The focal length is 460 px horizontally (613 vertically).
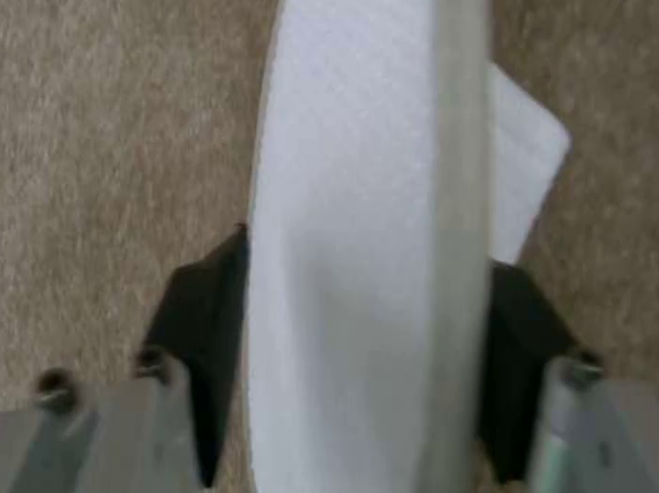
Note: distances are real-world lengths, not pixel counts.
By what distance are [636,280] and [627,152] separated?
3.8 cm

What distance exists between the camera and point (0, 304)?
1.020 feet

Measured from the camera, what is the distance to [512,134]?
19.9cm

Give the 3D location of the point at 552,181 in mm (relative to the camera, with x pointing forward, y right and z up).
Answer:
(194, 91, 20)

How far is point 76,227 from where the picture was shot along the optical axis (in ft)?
0.967

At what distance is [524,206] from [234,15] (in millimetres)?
179

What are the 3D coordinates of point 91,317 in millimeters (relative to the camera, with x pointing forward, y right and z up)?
(279, -150, -34)

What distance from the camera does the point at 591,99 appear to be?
0.636 feet

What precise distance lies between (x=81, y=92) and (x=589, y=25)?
0.986 ft

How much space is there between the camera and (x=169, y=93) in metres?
0.280

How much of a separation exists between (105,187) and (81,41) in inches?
3.54

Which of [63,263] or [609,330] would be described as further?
[63,263]

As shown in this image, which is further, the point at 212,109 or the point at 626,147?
the point at 212,109

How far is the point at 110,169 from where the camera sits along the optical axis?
0.291 meters

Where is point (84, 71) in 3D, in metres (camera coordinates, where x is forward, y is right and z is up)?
(0.312, -0.171, 0.092)

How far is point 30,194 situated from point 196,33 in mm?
153

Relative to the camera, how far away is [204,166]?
10.34 inches

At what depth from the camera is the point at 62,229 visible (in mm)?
299

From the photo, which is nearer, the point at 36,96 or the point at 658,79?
the point at 658,79

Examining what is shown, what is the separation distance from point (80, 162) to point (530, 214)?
0.899 ft

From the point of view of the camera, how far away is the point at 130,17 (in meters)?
0.303
